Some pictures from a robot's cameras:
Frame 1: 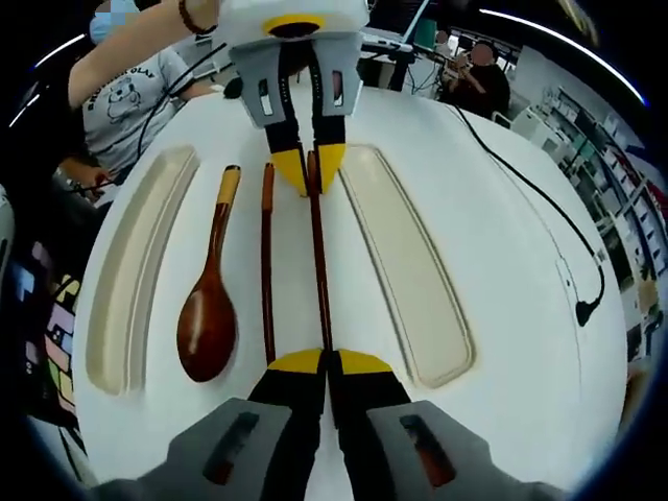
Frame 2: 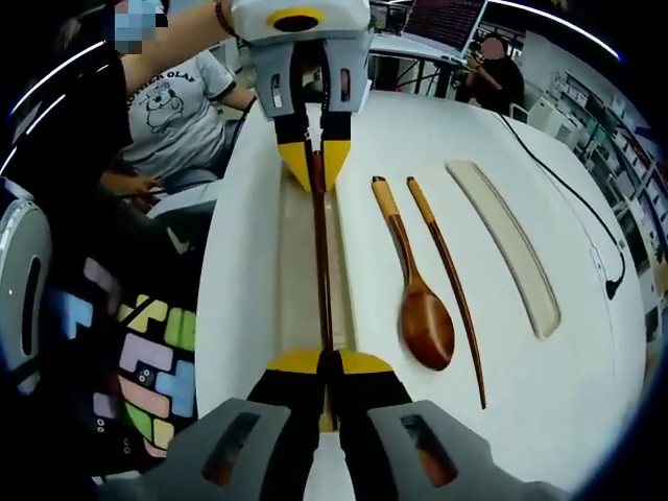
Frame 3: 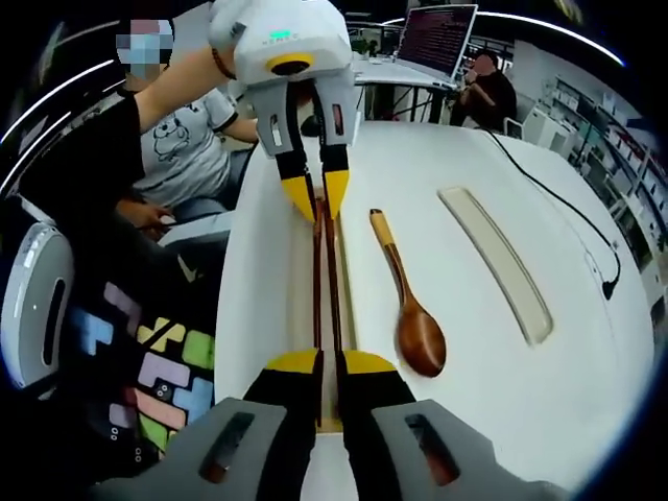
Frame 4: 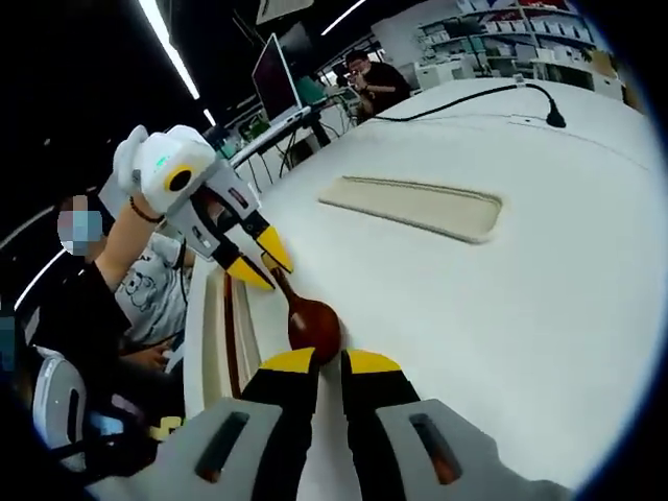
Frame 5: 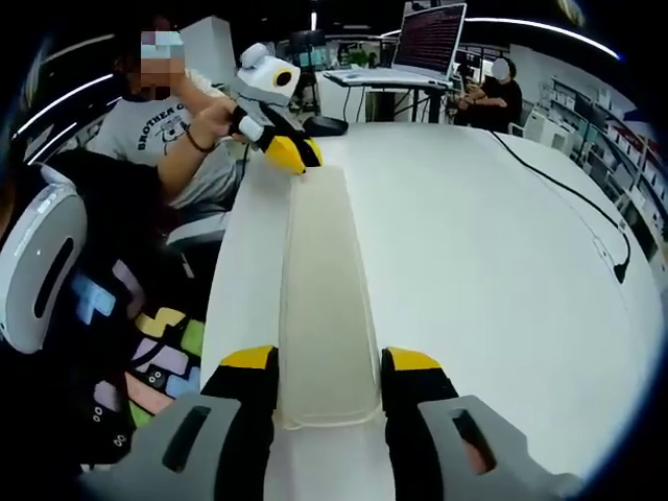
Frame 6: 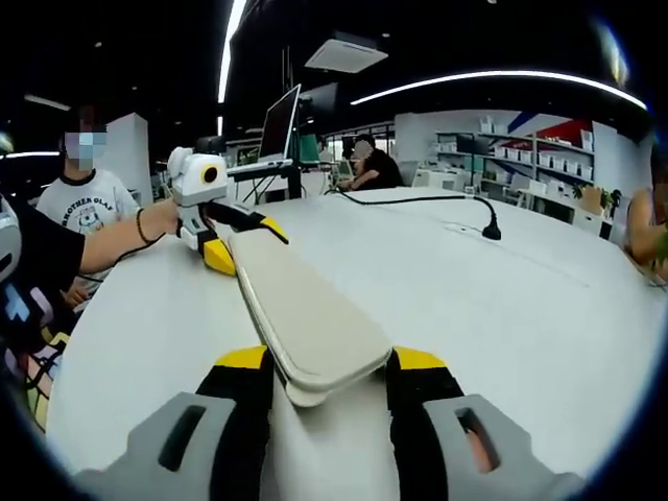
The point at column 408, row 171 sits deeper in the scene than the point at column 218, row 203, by 2158 mm.
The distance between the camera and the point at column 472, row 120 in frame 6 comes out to 3427 mm.
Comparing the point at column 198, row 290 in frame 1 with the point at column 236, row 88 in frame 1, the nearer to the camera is the point at column 198, row 290 in frame 1.
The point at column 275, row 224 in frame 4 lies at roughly 329 mm from the camera.
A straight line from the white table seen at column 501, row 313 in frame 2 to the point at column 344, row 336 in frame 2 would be 139 mm long.
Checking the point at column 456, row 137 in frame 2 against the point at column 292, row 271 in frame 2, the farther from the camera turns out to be the point at column 456, row 137 in frame 2.
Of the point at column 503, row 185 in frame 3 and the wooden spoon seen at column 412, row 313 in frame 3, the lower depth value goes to the wooden spoon seen at column 412, row 313 in frame 3.
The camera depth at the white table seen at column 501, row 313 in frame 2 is 144 mm.
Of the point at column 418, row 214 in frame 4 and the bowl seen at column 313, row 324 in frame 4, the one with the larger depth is the point at column 418, row 214 in frame 4.
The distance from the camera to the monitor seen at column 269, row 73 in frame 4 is 470 mm.
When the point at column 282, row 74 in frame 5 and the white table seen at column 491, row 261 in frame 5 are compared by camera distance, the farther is the point at column 282, row 74 in frame 5.
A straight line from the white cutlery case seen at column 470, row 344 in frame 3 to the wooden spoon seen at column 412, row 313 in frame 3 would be 66 mm long.
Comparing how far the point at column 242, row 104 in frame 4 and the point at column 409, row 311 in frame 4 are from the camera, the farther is the point at column 242, row 104 in frame 4.
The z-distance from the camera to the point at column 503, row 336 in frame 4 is 82 mm.
